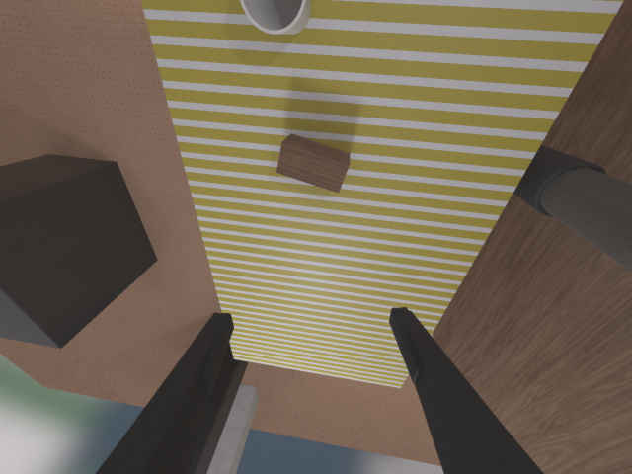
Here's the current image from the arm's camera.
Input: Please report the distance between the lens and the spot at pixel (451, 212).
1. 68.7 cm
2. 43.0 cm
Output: 2
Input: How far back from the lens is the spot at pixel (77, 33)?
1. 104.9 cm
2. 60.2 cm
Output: 1
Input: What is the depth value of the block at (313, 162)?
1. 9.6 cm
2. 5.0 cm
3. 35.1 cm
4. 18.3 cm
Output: 3
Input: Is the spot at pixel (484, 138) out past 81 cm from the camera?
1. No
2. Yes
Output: 1
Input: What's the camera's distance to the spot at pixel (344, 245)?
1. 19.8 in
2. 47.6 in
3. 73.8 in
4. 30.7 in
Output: 1
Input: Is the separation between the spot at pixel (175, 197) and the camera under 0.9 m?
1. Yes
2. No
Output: 2
